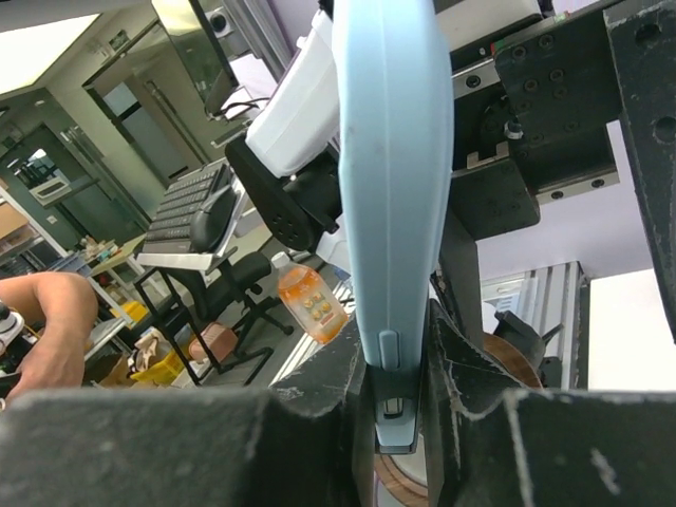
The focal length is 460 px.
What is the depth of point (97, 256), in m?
4.33
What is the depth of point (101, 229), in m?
4.94
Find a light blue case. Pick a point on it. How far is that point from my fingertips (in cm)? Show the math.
Where the fingertips would meet: at (400, 306), depth: about 15.0 cm
Light blue case: at (390, 47), depth: about 6.0 cm
Ahead = object depth - fingertip depth = 6.0 - 15.0 = -9.0 cm
Right of the fingertips: about 0.0 cm
Down from the fingertips: about -4.4 cm
Straight-line distance = sqrt(ahead^2 + right^2 + down^2) = sqrt((-9.0)^2 + 0.0^2 + (-4.4)^2) = 10.0 cm
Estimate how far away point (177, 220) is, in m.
0.73
